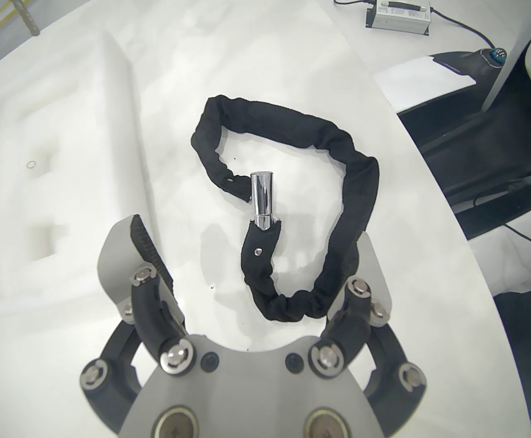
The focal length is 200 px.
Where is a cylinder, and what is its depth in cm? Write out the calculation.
Position in the image: (260, 180)
Endpoints: (261, 171), (261, 229)
Size in the image = 229 - 171 = 58 px
True size: about 4.7 cm
Distance from the camera = focal length * true size / size in the image = 200 * 4.7 / 58 = 16.2 cm
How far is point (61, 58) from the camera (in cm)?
22.3
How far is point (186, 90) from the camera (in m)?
0.235
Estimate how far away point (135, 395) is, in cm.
6.4
